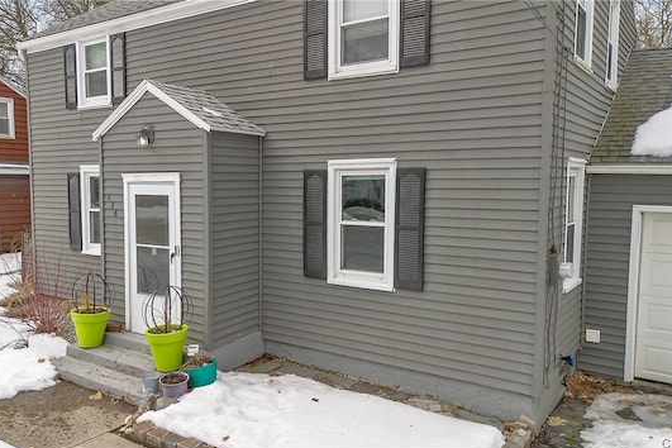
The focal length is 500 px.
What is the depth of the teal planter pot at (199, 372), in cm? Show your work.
Edges: (186, 372), (217, 362)
Real span: about 35.4 cm
Apparent span = sqrt((217 - 186)^2 + (372 - 362)^2) = 33 px
Distance from the camera = focal length * real span / apparent span = 500 * 35.4 / 33 = 536.4 cm
